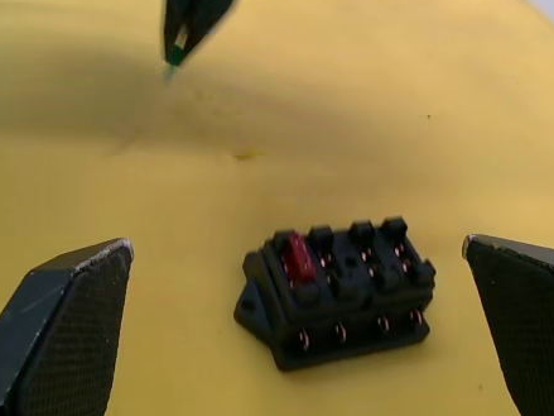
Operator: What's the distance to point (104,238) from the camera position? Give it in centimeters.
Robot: ~20.6 cm.
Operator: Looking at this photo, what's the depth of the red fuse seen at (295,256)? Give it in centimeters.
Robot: ~17.7 cm.
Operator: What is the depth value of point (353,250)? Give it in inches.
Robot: ~7.7 in.
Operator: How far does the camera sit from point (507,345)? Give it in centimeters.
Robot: ~9.1 cm.
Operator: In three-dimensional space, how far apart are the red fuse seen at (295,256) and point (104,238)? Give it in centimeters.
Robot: ~8.5 cm.
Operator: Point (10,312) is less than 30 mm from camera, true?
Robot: No.
